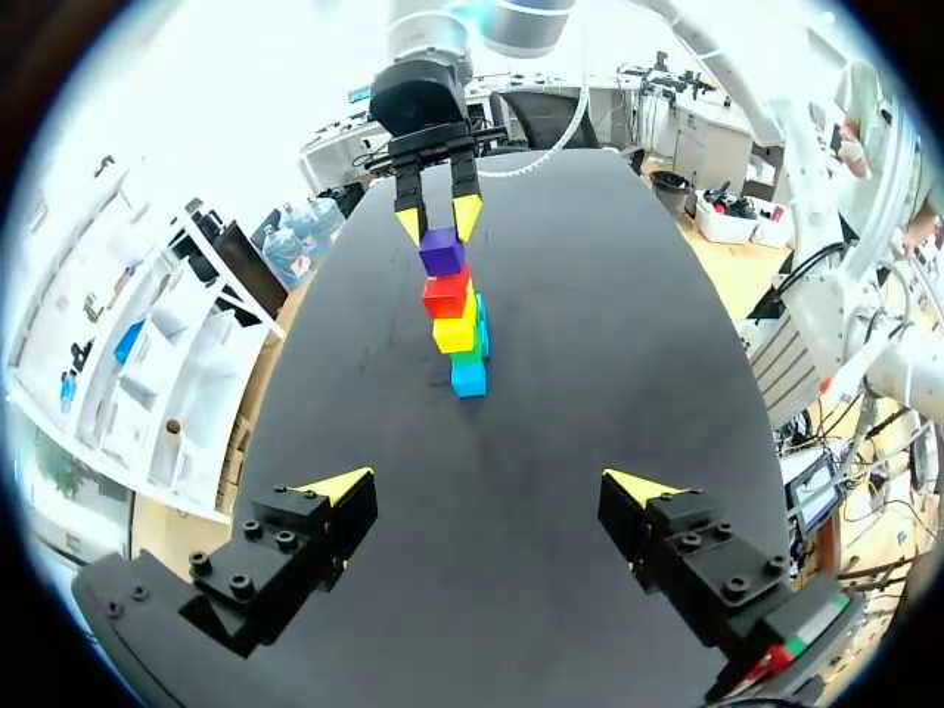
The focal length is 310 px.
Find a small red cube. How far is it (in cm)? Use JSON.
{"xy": [444, 294], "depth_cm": 25.6}
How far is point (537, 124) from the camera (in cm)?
116.6
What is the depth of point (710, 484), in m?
0.230
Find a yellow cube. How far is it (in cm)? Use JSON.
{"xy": [453, 332], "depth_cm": 27.1}
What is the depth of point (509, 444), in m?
0.297
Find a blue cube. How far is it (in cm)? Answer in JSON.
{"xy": [469, 382], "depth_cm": 31.2}
